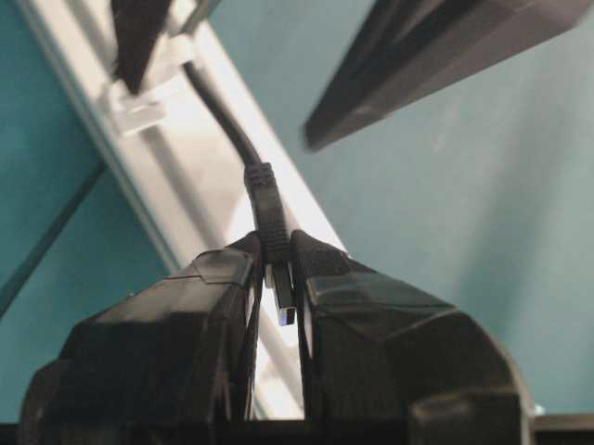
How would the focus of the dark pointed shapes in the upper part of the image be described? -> Blurry and out of focus
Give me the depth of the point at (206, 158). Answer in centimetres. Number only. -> 22
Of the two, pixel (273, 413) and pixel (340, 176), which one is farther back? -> pixel (340, 176)
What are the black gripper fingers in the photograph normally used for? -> They are normally used for grasping and holding objects.
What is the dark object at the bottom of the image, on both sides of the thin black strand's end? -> Black gripper fingers
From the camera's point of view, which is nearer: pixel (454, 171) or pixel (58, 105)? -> pixel (58, 105)
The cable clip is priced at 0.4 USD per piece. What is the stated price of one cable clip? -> The stated price of one cable clip is 0.4 USD.
